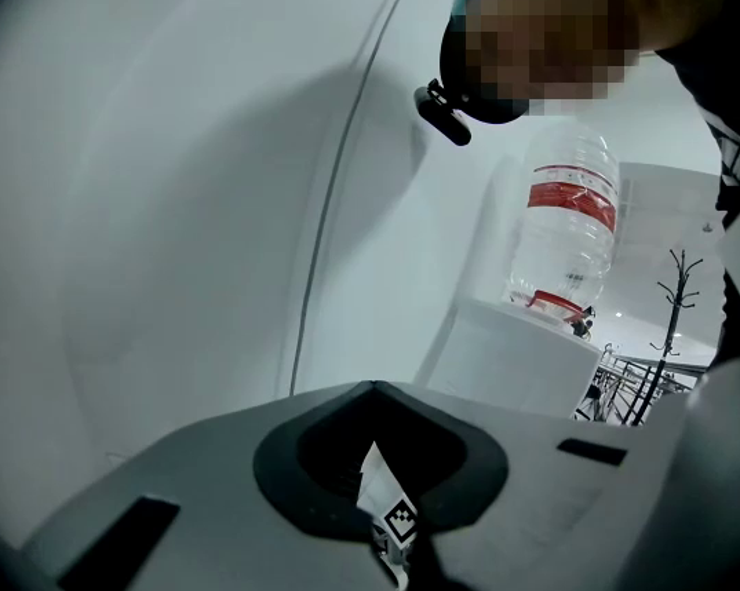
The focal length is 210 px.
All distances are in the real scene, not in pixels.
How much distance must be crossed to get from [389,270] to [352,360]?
151 millimetres

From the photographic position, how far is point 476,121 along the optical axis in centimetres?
29.5

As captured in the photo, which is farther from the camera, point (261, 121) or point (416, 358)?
point (416, 358)

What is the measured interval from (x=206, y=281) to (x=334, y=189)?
170mm

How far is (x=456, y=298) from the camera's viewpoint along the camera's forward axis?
1.382 feet

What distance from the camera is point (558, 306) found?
0.999 feet

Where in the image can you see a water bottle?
(569, 229)

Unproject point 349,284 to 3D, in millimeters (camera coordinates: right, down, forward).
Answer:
(-27, -15, 273)

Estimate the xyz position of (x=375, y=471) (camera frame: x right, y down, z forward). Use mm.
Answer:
(13, 490, 483)

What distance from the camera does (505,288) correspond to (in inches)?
18.71

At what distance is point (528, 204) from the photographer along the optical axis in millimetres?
366

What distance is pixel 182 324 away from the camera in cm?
17.6

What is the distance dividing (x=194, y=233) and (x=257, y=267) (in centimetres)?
7.1

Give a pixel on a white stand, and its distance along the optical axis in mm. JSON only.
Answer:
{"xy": [525, 353], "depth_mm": 302}

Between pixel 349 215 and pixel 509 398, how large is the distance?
39.3cm

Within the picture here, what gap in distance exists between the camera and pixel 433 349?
0.436m

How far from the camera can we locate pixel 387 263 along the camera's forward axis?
11.63 inches

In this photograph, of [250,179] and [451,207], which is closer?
[250,179]

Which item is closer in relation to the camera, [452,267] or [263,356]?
[263,356]
